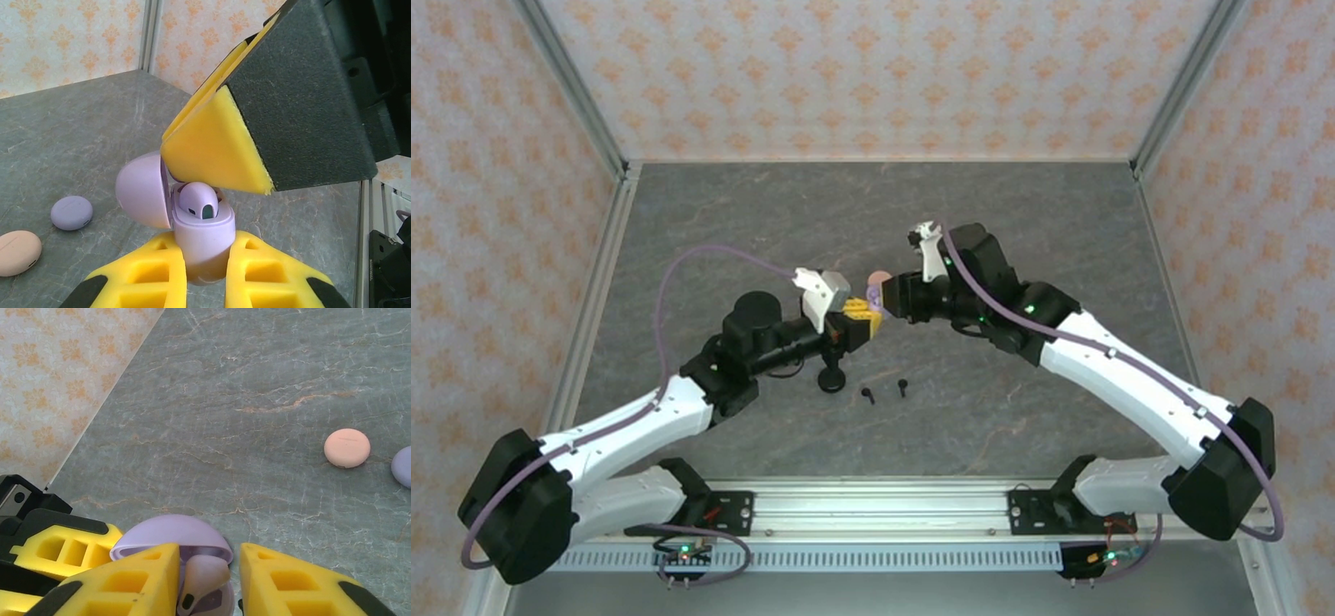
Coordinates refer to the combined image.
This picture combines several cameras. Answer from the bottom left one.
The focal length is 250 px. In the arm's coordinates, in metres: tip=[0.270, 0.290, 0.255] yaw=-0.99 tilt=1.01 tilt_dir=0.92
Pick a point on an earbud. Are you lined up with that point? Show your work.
Earbud: pixel (204, 574)
Spot straight below the gripper: (209, 554)
Offset right in the picture ≈ 0.000 m
Offset up in the picture ≈ -0.007 m
Picture right, in the arm's axes = (cos(yaw), sin(yaw)) = (cos(-0.99), sin(-0.99)) = (0.549, -0.836)
Picture up, in the arm's axes = (-sin(yaw), cos(yaw)) = (0.836, 0.549)
Move = offset right · picture right + offset up · picture up = 0.000 · (0.549, -0.836) + (-0.007) · (0.836, 0.549) = (-0.006, -0.004) m
Goal = tip + move = (0.270, 0.290) + (-0.006, -0.004) = (0.264, 0.286) m
Distance to move = √((-0.006)² + (-0.004)²) = 0.007 m
Lined up (within 0.02 m)? 0.007 < 0.02, so yes
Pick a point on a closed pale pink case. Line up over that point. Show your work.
Closed pale pink case: pixel (347, 446)
Spot straight below the gripper: (209, 554)
Offset right in the picture ≈ 0.073 m
Offset up in the picture ≈ 0.138 m
Picture right, in the arm's axes = (cos(yaw), sin(yaw)) = (cos(-0.99), sin(-0.99)) = (0.549, -0.836)
Picture up, in the arm's axes = (-sin(yaw), cos(yaw)) = (0.836, 0.549)
Move = offset right · picture right + offset up · picture up = 0.073 · (0.549, -0.836) + 0.138 · (0.836, 0.549) = (0.155, 0.015) m
Goal = tip + move = (0.270, 0.290) + (0.155, 0.015) = (0.425, 0.305) m
Distance to move = √(0.155² + 0.015²) = 0.156 m
Already lined up (within 0.02 m)? 0.156 ≥ 0.02, so no
